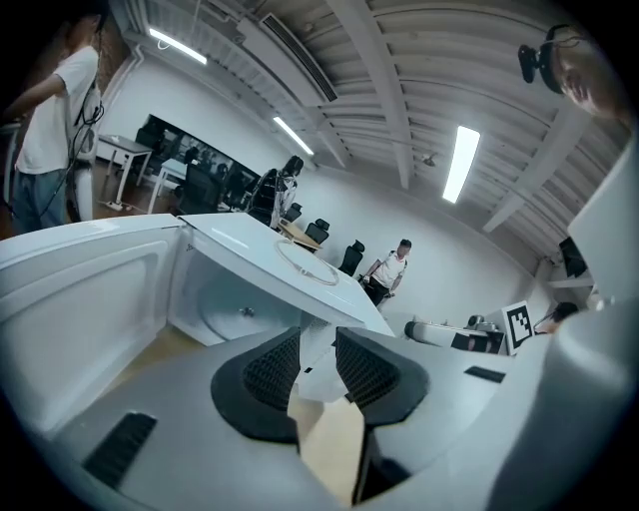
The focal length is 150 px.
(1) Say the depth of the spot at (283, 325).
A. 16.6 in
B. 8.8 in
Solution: A
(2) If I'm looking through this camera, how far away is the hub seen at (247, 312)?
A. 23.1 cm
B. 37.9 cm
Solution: B
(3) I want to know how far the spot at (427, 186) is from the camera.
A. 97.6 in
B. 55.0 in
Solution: A
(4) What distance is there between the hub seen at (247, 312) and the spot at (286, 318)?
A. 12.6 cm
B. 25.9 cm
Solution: A
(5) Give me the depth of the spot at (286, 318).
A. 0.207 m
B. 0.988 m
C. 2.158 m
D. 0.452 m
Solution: D
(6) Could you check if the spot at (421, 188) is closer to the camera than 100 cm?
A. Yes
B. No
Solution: B
